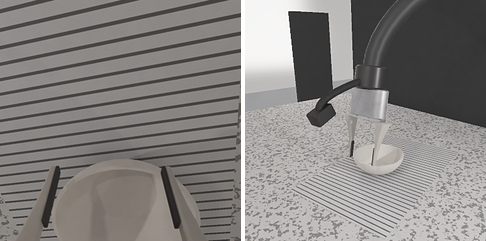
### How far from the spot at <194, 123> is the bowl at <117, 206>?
10.9 cm

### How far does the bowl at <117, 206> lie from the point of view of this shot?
20.1 cm

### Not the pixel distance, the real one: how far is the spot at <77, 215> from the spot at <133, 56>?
15.2 cm

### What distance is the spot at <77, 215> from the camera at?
19.0 cm

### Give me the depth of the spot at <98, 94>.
16.0 cm

